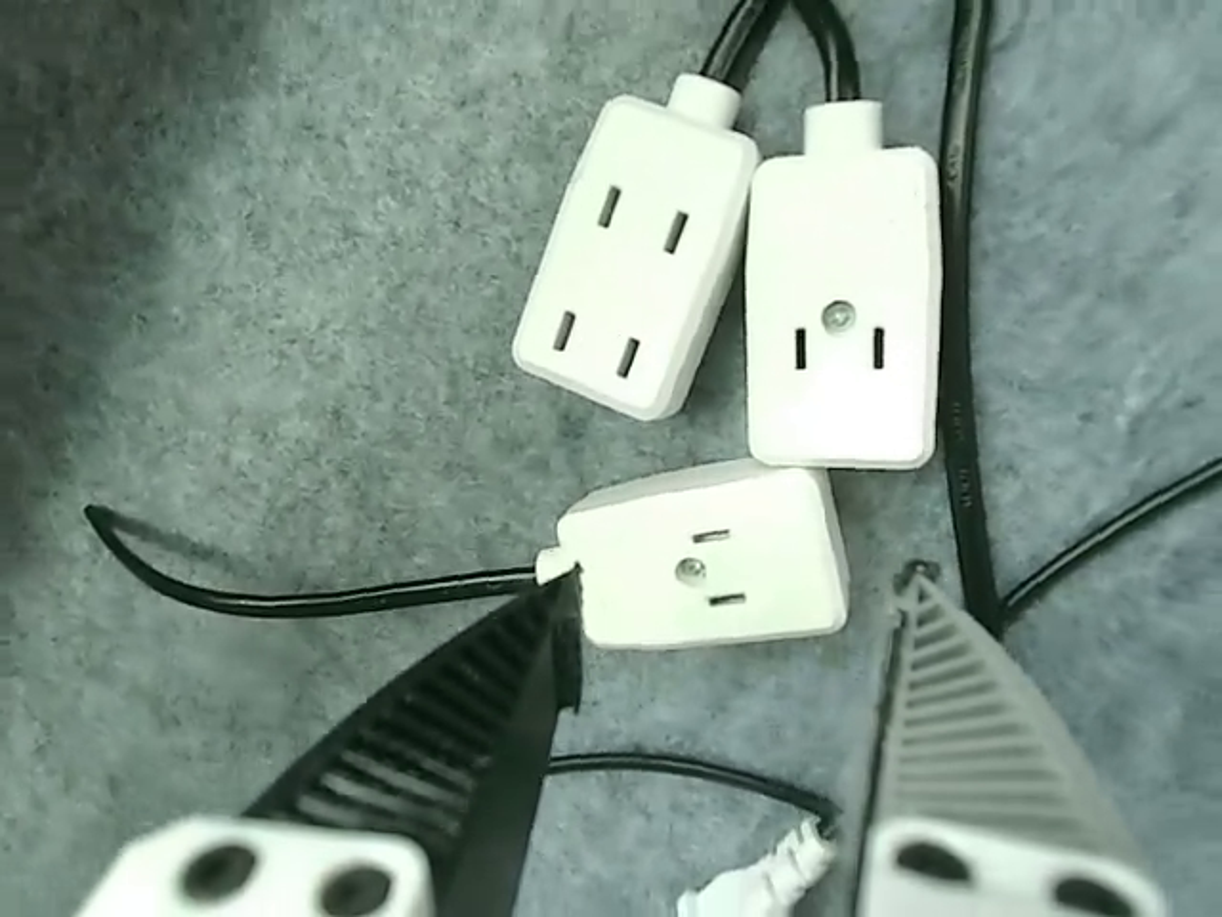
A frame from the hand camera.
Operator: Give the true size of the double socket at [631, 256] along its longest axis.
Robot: 0.054 meters
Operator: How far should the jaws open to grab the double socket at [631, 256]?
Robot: 0.030 meters
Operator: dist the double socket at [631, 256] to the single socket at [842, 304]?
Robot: 0.034 meters
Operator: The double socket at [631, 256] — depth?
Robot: 0.139 meters
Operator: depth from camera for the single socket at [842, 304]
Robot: 0.135 meters
